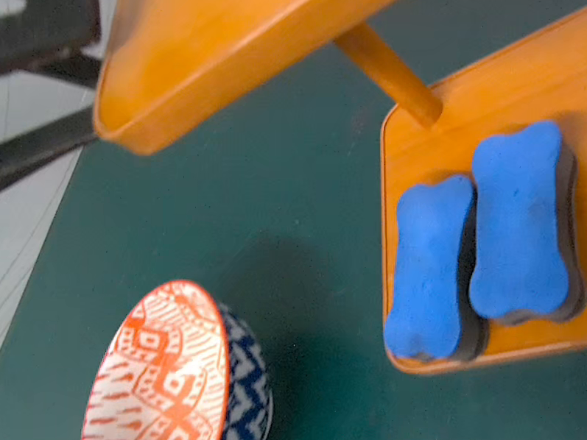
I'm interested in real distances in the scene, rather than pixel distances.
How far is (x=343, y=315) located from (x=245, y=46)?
0.509 feet

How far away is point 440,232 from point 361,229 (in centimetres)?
7.9

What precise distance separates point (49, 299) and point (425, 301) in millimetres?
442

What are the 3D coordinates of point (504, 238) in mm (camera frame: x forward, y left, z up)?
(172, -79, -6)

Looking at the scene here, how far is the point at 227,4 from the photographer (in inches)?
5.54

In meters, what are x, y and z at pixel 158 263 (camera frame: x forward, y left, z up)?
(0.408, 0.098, -0.033)

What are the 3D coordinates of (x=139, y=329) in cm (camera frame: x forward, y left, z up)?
(29.1, 8.0, -5.7)

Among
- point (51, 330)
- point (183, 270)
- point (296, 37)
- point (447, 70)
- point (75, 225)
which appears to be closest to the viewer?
point (296, 37)

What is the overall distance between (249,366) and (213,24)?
138mm

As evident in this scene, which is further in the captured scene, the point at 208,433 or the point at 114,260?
the point at 114,260

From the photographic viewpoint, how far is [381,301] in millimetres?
240

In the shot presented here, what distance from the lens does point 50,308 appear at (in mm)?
518

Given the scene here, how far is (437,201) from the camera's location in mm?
198

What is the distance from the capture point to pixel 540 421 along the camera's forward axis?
6.57 inches

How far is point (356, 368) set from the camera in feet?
0.777

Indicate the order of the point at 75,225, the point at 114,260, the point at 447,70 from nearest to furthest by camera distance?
the point at 447,70
the point at 114,260
the point at 75,225

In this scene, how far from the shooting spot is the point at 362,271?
10.08 inches

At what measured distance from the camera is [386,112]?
0.287 meters

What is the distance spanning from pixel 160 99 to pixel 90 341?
1.124ft

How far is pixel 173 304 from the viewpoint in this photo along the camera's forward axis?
279 millimetres

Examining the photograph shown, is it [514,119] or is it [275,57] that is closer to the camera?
[275,57]

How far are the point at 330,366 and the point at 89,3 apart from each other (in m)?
0.172
